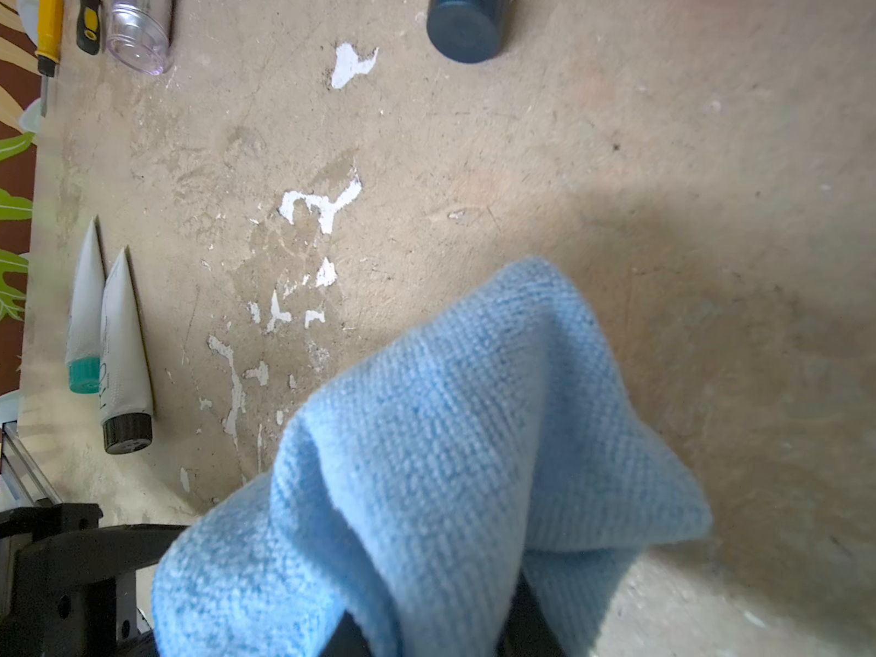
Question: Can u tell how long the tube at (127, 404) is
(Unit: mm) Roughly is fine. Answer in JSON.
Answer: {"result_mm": 168}

